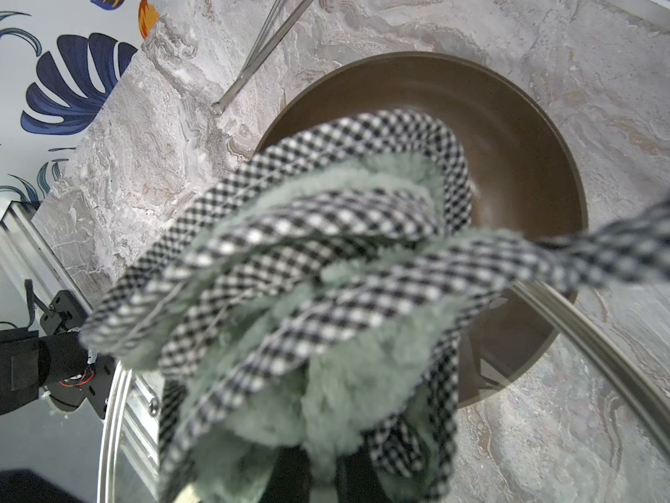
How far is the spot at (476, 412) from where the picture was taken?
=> Around 12.2 in.
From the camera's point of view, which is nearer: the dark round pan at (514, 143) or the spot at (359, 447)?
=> The spot at (359, 447).
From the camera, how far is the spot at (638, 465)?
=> Around 11.0 in.
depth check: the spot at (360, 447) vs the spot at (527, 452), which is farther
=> The spot at (527, 452).
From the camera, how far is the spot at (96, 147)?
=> Around 17.5 in.
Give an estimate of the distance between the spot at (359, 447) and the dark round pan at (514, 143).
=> Around 11.4 in.
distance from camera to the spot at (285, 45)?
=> Around 15.1 in.
